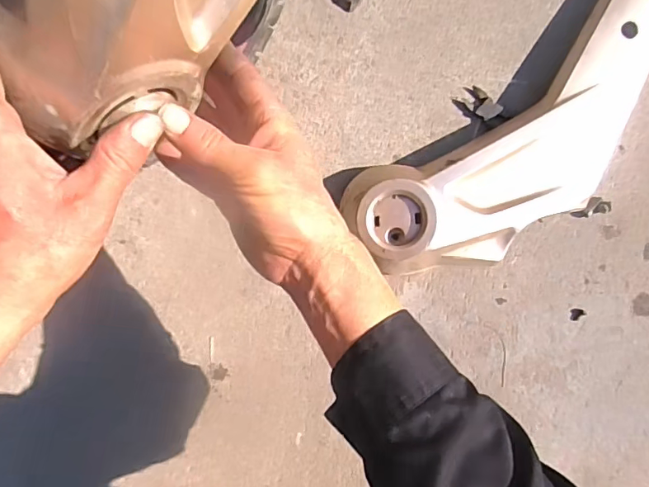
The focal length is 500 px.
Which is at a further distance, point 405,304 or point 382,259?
point 405,304

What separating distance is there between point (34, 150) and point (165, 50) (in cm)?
8.0

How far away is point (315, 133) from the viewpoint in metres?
0.529

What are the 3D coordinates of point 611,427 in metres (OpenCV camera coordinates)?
(0.308, 0.198, 0.499)

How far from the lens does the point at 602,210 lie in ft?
1.630

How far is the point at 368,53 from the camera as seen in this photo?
1.722ft

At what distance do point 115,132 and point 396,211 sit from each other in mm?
278

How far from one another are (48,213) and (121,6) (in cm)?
10.1

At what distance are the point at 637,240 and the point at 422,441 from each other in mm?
380

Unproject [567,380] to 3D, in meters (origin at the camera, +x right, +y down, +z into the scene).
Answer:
(0.261, 0.146, 0.505)

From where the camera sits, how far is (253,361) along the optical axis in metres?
0.531

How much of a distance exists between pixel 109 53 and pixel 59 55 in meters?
0.022

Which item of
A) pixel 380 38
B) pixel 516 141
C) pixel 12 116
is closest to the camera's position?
pixel 12 116

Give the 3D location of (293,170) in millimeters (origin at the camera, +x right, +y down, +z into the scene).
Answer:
(-18, -43, 297)

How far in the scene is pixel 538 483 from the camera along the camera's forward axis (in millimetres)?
252

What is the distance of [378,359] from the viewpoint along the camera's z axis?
0.283m

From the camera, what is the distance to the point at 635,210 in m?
0.498

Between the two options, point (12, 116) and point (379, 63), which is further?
point (379, 63)

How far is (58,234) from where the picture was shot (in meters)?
0.252

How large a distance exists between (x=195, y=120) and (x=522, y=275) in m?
0.371

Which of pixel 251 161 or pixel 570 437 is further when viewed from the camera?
pixel 570 437

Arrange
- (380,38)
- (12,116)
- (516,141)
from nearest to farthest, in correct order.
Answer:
1. (12,116)
2. (516,141)
3. (380,38)

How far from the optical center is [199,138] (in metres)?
0.287
